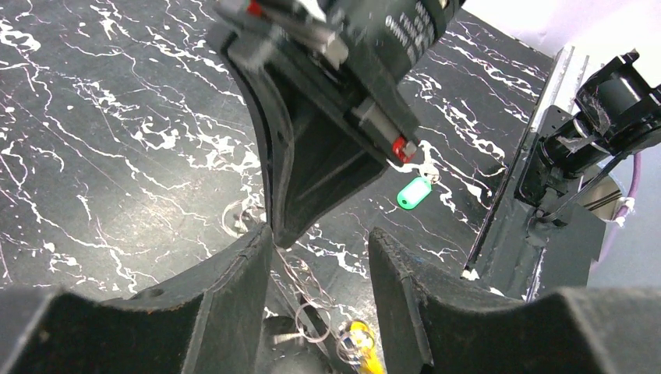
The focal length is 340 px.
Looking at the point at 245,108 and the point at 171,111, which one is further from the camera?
the point at 245,108

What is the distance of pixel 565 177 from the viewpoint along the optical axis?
1.395 feet

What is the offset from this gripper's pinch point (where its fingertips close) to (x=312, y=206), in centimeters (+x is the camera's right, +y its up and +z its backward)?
(-0.4, 0.8, -4.3)

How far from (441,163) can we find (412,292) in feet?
1.154

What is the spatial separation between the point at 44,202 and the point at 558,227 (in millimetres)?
529

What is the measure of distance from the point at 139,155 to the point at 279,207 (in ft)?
0.706

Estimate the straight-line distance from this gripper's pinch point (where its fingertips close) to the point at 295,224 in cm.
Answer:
4.5

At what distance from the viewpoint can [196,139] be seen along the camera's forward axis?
0.346 m

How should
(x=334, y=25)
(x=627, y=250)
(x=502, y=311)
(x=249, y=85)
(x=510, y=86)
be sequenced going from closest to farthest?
1. (x=502, y=311)
2. (x=334, y=25)
3. (x=249, y=85)
4. (x=627, y=250)
5. (x=510, y=86)

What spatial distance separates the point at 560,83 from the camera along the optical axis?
1.767ft

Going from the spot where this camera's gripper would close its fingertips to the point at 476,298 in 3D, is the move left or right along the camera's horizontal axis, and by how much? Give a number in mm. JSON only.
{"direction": "right", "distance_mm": 33}

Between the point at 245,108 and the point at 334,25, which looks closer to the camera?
the point at 334,25

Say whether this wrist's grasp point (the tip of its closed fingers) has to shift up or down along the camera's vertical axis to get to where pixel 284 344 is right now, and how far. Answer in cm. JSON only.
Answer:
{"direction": "down", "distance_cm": 10.7}

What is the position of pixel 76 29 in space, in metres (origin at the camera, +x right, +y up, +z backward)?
(-0.284, 0.184, -0.381)

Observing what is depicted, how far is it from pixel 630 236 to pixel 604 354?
523 mm

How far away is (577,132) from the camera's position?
15.32 inches

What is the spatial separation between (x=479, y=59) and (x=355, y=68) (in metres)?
0.494

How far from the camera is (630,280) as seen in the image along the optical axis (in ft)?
1.241

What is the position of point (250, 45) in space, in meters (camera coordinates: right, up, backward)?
(-0.026, 0.051, -0.118)

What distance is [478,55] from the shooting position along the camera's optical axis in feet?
1.735

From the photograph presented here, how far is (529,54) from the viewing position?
1.849 feet

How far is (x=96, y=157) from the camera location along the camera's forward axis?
0.313 metres

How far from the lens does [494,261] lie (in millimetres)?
356

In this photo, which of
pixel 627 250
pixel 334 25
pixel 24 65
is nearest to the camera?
pixel 334 25

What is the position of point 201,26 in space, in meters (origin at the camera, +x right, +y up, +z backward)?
(-0.157, 0.209, -0.427)

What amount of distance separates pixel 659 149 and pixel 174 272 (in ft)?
2.265

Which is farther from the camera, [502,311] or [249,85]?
[249,85]
